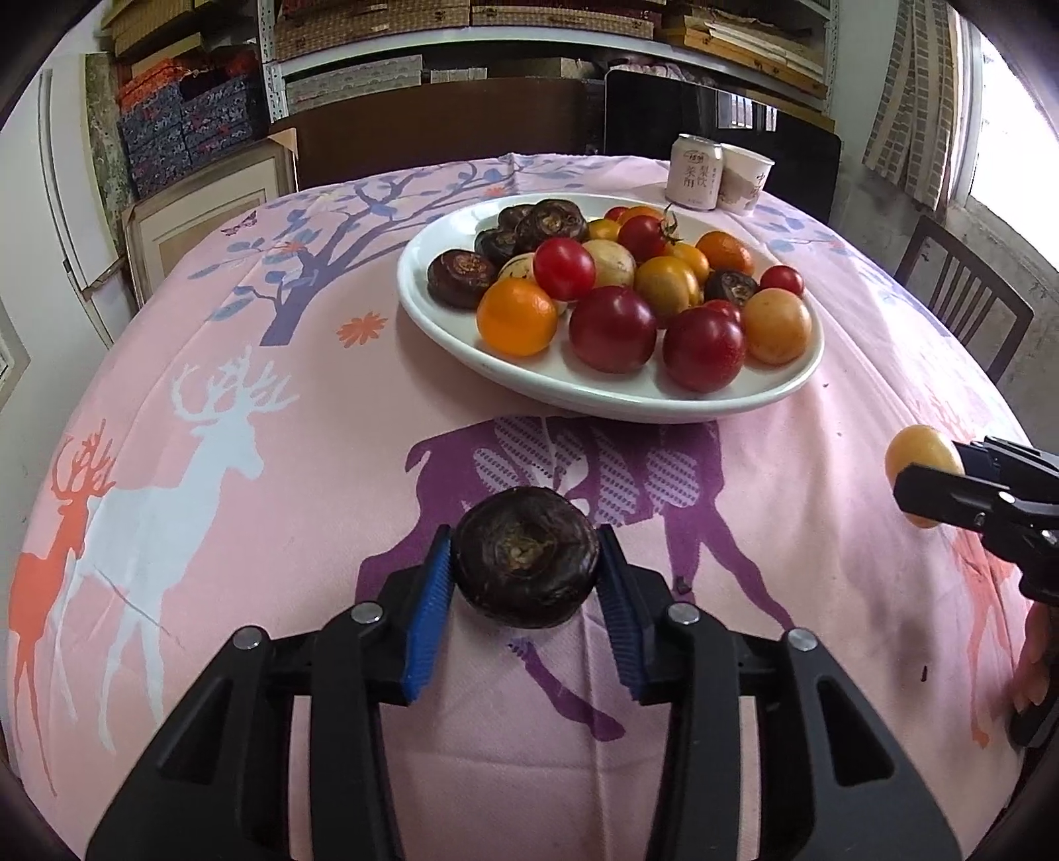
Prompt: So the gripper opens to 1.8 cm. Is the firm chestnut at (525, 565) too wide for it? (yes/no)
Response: yes

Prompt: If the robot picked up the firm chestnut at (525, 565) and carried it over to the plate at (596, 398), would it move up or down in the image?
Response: up

